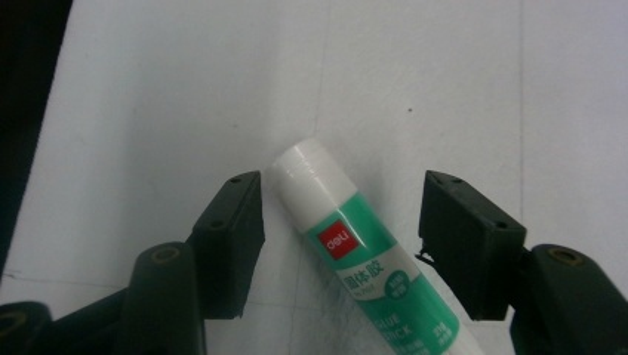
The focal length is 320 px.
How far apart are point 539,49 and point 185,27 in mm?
159

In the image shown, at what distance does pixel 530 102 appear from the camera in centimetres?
14.3

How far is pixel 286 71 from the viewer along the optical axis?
0.136 m

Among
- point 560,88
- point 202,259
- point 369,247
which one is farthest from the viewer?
point 560,88

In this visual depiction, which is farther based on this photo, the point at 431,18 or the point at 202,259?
the point at 431,18

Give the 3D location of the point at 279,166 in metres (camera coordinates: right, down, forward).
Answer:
(-0.011, -0.004, 0.106)

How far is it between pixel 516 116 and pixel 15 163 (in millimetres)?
206

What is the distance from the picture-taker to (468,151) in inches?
5.42

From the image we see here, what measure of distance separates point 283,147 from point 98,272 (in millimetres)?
84

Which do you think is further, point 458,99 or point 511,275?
point 458,99

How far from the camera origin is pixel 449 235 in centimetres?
8.2

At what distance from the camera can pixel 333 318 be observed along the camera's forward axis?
0.405 ft

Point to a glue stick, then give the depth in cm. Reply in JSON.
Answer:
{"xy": [356, 272], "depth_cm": 10.3}

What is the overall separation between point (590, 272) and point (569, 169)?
10.2 centimetres

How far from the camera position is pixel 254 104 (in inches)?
5.23

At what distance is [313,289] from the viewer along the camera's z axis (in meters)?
0.124

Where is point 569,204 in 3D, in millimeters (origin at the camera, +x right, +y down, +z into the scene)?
(110, 12, 138)

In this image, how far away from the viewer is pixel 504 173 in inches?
5.41
